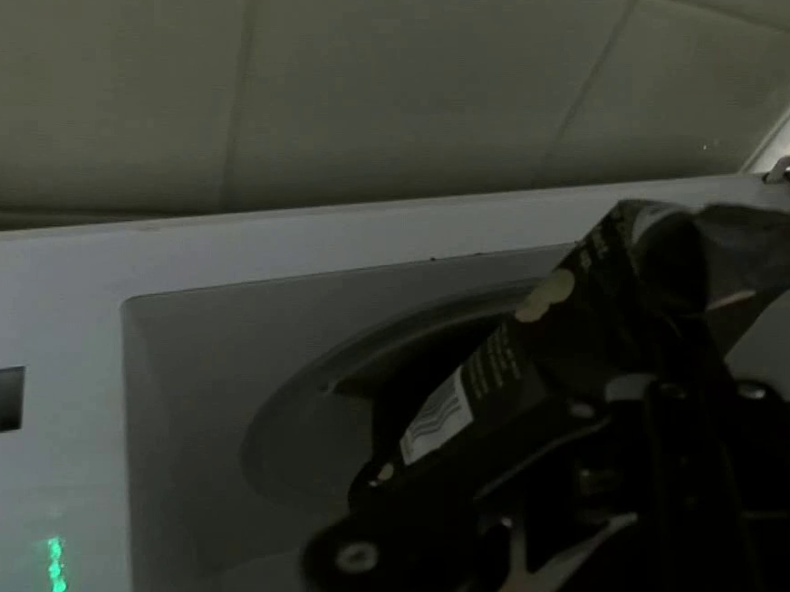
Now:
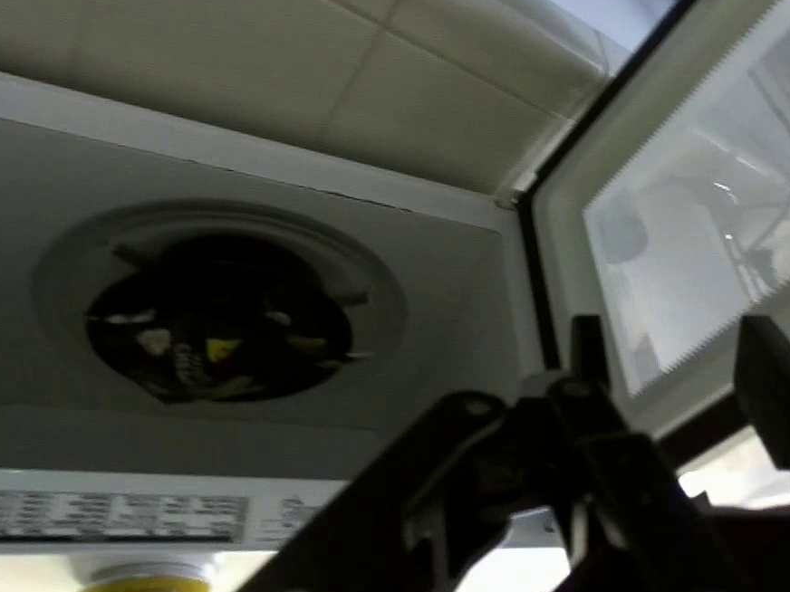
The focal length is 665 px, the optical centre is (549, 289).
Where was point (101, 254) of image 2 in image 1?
[323, 400]
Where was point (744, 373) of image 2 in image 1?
on the gripper
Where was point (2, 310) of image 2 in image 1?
[210, 495]
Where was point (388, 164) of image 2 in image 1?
[621, 170]
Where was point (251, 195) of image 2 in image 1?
[498, 274]
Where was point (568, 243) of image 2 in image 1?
out of view
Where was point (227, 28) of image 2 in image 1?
[432, 58]
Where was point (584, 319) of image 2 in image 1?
on the gripper
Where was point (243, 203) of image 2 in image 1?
[487, 287]
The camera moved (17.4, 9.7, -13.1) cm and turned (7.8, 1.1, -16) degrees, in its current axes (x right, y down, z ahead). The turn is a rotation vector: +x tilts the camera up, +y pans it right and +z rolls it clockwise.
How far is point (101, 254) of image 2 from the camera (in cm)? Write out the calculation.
Match in image 1: (323, 400)
Lens distortion: small
Without the rotation = (323, 400) rotated by (-7.8, -1.1, 16) degrees = (267, 424)
Shift in y = 424 − 254 = 170 px
Pixels from centre = 424 − 289 = 135 px
Depth = (focal length × move down − pixels from centre × move ahead) ÷ shift = (665 × 9.7 − 135 × (-13.1)) ÷ 170 = (6450.5 − (-1768.5)) ÷ 170 = 8219 ÷ 170 = 48.3 cm
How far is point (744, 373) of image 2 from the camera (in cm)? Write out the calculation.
Match in image 1: it moves with the camera, so can't triangulate
Depth by eye ≈ 16.9 cm
